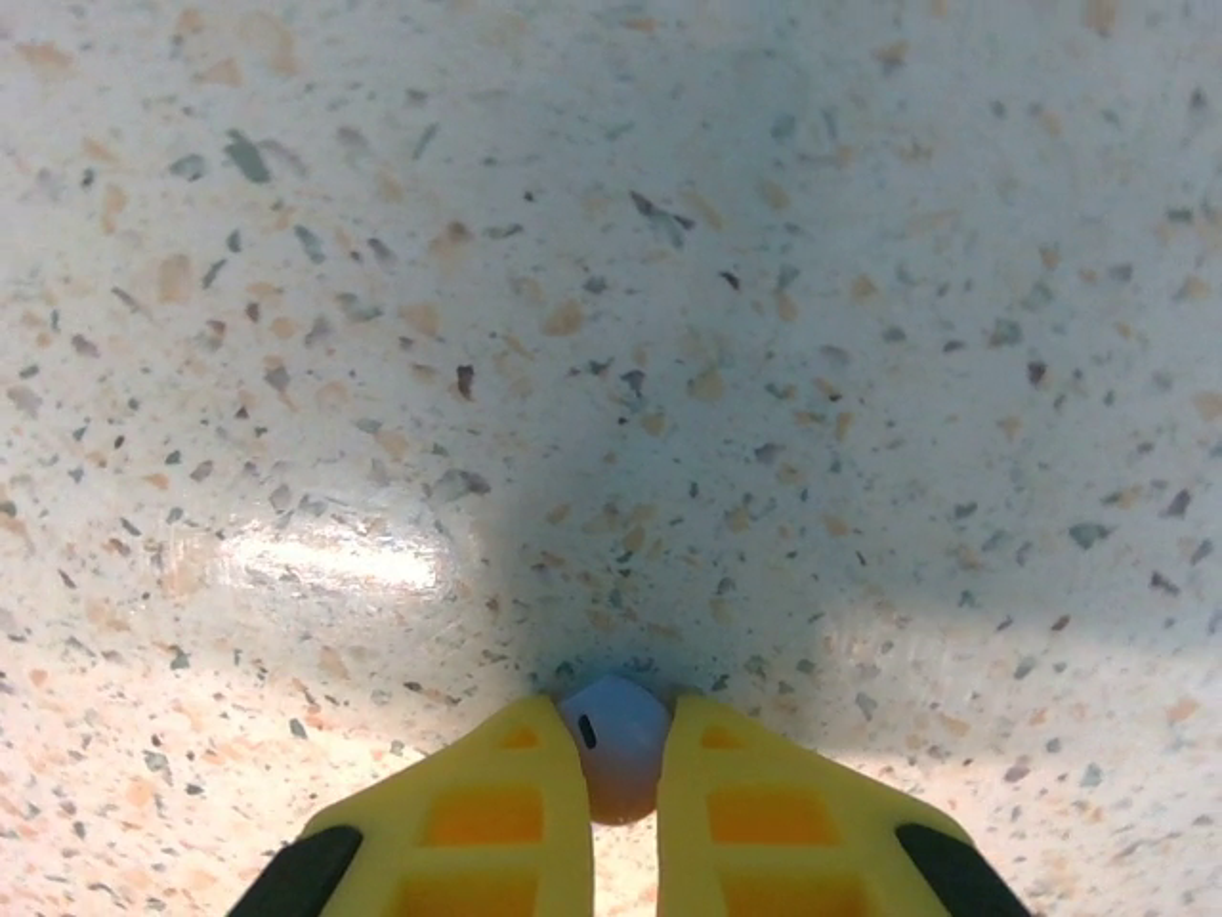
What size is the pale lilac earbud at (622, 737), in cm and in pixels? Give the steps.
Physical size ≈ 1.7 cm
Edge pixels: (603, 678), (647, 814)
Size in pixels = sqrt((647 - 603)^2 + (814 - 678)^2) = 143 px
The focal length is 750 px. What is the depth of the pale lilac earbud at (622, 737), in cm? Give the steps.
Distance = focal length * physical size / size in pixels = 750 * 1.7 / 143 = 8.9 cm
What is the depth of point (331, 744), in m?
0.10
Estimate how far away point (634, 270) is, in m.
0.07
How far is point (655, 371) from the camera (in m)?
0.08
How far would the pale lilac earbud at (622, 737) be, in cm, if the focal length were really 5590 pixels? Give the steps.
Distance = focal length * physical size / size in pixels = 5590 * 1.7 / 143 = 66.5 cm
